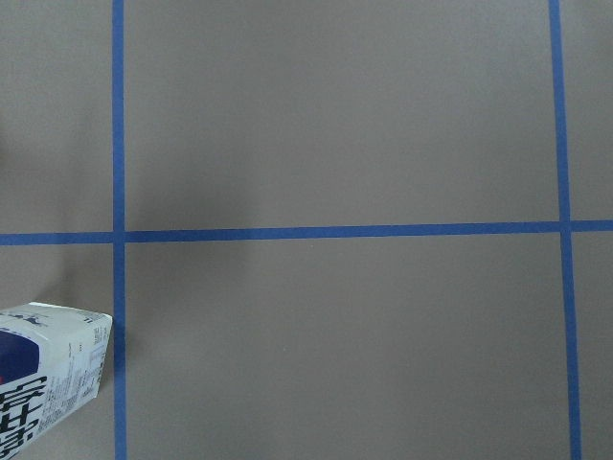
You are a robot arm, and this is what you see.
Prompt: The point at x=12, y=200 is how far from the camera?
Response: about 39.1 centimeters

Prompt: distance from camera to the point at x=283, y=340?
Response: about 39.4 centimeters

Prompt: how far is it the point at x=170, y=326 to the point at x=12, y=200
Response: about 17.7 centimeters

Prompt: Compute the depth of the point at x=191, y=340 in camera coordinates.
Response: about 39.1 centimeters

